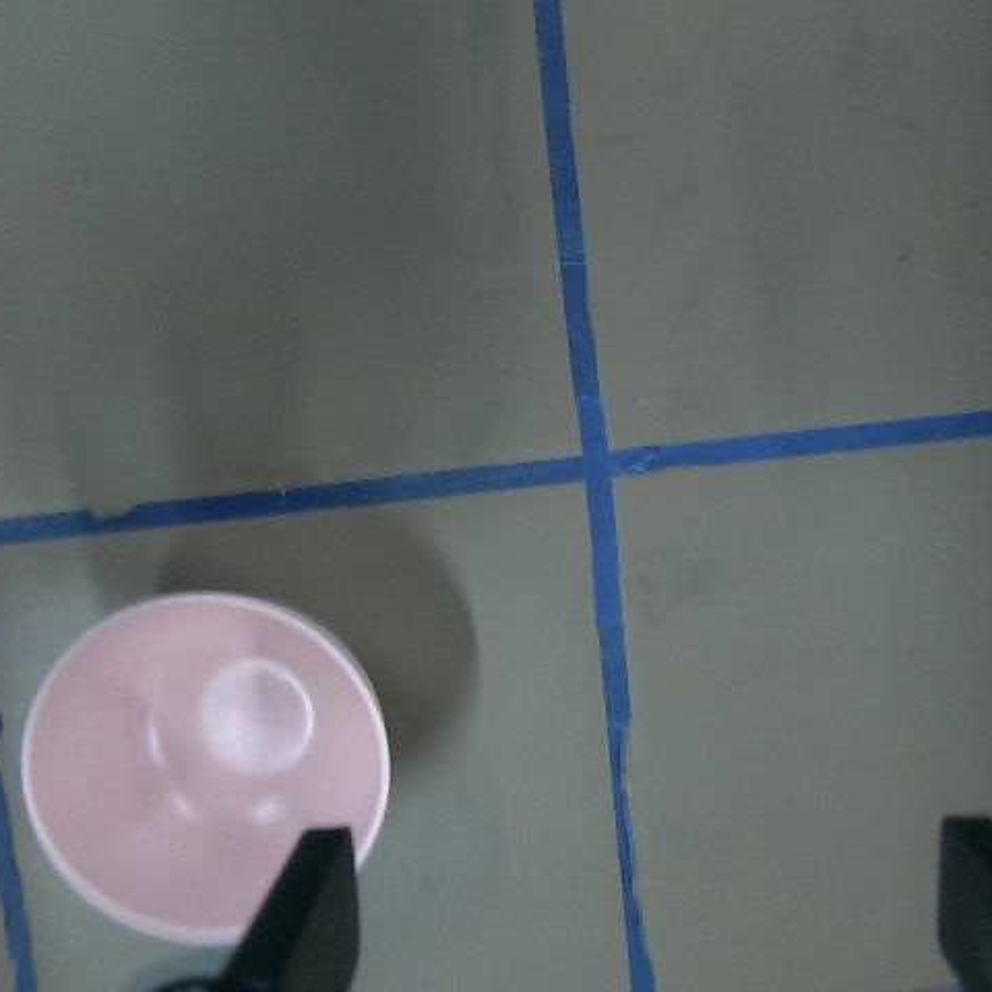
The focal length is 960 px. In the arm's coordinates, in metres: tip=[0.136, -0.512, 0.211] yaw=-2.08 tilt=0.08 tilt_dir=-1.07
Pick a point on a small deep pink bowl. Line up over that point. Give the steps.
Small deep pink bowl: at (205, 728)
Going straight down, the gripper lands at: (583, 631)
Offset right in the image ≈ -0.145 m
Offset up in the image ≈ -0.034 m
Image right, in the arm's axes = (cos(yaw), sin(yaw)) = (cos(-2.08), sin(-2.08)) = (-0.487, -0.873)
Image up, in the arm's axes = (-sin(yaw), cos(yaw)) = (0.873, -0.487)
Move = offset right × image right + offset up × image up = -0.145 × (-0.487, -0.873) + (-0.034) × (0.873, -0.487) = (0.041, 0.143) m
New position = tip + move = (0.136, -0.512) + (0.041, 0.143) = (0.177, -0.369) m
Distance to move = √(0.041² + 0.143²) = 0.149 m
Lined up before the move (within 0.02 m)? 0.149 ≥ 0.02, so no
